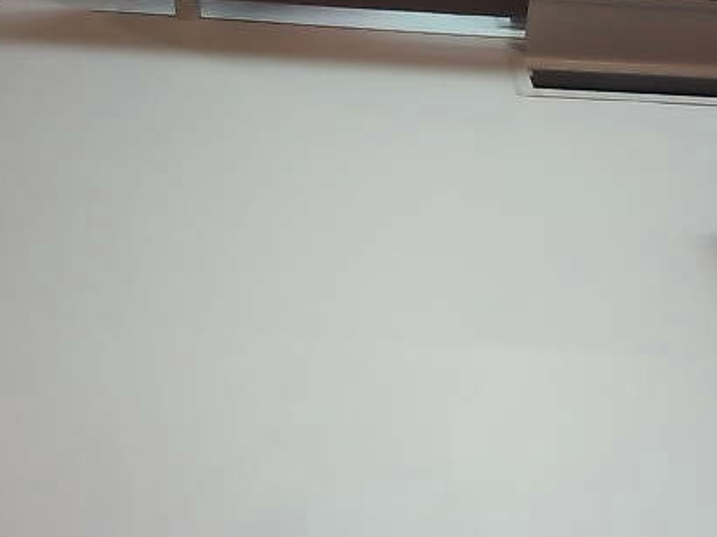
Give an estimate of the distance between the spot at pixel 558,96 and the spot at pixel 516,374. Report lengths in centimetres.
Approximately 35.6 centimetres.
Does the spot at pixel 648,398 or the spot at pixel 509,230 sit farther from the camera?
It's the spot at pixel 509,230.
depth from camera for the spot at pixel 511,79
Report lengths in centimetres.
Close to 66.0 centimetres.
Along the viewing direction, how far away is the spot at pixel 516,374? Report lengths in centimetres.
I'd say 33.6 centimetres.
Report the depth value at the spot at pixel 306,405. Report lengths in centimetres.
Estimated at 31.9 centimetres.
the spot at pixel 558,96 or the spot at pixel 631,176 nearer to camera
The spot at pixel 631,176, it seems.
